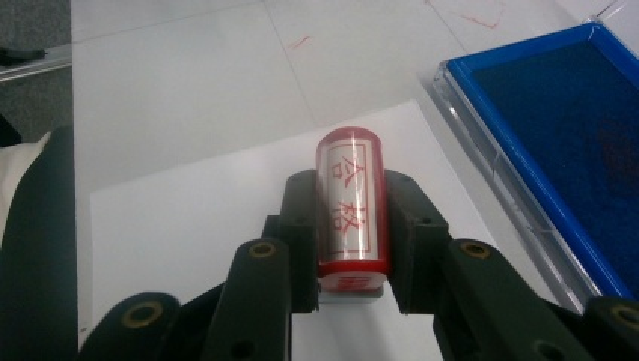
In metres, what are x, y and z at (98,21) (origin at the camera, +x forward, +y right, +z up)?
(0.182, -0.124, 0.089)

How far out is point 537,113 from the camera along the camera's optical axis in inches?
5.49

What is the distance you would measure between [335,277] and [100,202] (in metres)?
0.11

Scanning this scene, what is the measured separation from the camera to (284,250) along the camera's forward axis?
6.8 centimetres

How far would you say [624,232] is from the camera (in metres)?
0.12

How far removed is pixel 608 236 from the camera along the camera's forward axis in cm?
11.6

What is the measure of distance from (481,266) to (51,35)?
154.6cm

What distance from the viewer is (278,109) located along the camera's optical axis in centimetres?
15.8

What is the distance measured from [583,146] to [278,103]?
133 millimetres

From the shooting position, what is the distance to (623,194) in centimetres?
12.3

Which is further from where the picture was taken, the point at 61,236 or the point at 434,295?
the point at 61,236

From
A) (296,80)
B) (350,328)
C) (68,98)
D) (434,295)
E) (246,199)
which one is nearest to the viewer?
(434,295)

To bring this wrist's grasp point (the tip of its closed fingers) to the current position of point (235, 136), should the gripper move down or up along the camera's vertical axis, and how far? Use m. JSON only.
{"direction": "up", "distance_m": 0.027}

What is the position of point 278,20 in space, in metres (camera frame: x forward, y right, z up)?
(0.185, -0.023, 0.091)

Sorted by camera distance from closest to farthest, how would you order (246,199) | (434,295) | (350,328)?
(434,295)
(350,328)
(246,199)

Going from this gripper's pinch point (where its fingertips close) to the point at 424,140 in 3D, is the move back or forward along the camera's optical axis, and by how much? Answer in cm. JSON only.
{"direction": "forward", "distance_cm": 3.5}

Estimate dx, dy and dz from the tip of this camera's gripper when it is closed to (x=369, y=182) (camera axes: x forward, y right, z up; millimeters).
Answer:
(-28, 4, 6)

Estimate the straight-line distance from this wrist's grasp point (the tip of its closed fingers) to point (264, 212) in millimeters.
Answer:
38

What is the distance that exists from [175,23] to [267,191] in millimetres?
119

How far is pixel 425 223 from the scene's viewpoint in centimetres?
7.2

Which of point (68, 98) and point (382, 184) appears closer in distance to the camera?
point (382, 184)

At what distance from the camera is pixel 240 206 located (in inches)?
5.27

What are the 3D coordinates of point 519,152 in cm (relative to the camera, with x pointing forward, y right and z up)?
(13.0, 8.0, 1.1)

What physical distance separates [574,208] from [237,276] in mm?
126

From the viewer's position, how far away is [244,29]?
181 mm

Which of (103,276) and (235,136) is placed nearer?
(103,276)
